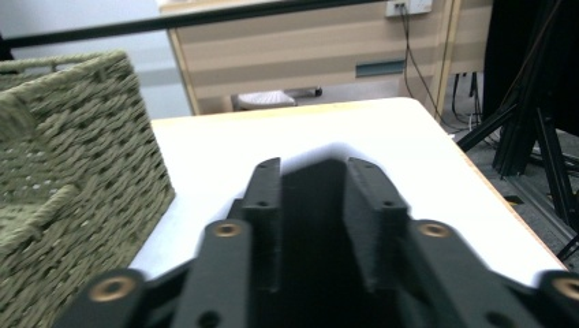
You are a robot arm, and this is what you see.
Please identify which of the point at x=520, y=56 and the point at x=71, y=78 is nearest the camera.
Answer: point at x=71, y=78
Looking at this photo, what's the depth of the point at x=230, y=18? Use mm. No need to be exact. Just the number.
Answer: 995
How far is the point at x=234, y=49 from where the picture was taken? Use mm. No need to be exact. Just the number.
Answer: 1362
